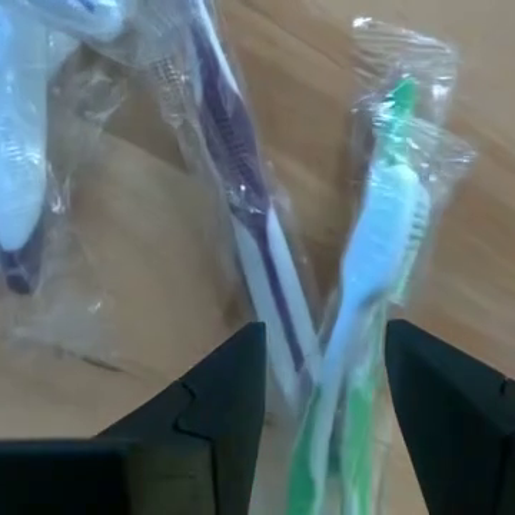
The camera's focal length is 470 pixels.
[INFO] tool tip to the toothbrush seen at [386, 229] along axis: 1.3 centimeters
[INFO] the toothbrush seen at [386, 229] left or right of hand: Right
